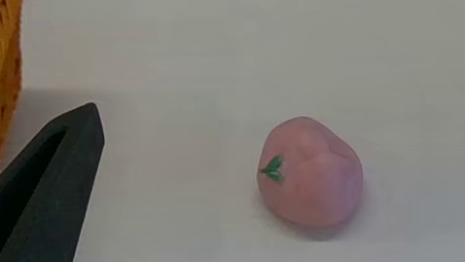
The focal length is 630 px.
Question: Estimate the camera's range to the toy peach. A rough figure will do.
Answer: About 31 cm

Question: will need to grip the toy peach, how wide is it
A rough figure will do.
Answer: About 6 cm

